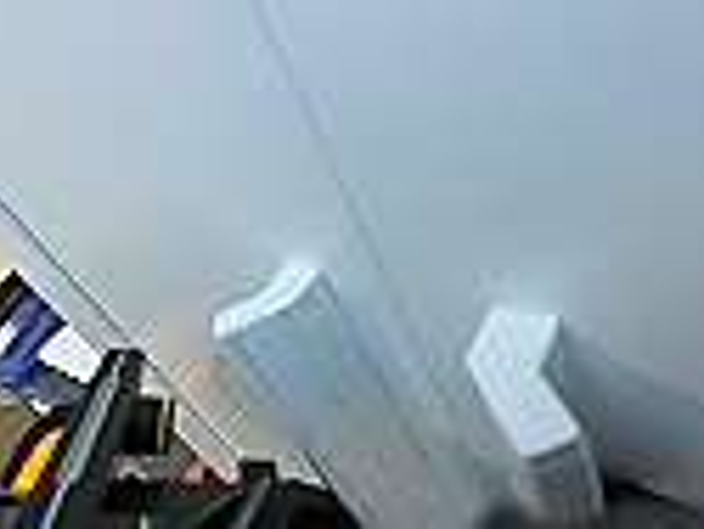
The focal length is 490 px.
Looking through the camera, the spot at pixel (582,199) is about 3 inches away.
The range offset of the spot at pixel (290,194) beyond the spot at pixel (594,368) is 1 inch.
A straight line from the spot at pixel (357,261) to the spot at pixel (290,194) would be 1 inch long.
The z-distance from the camera to the spot at pixel (357,115) is 4 inches.
The picture puts the spot at pixel (543,351) at a depth of 4 inches.
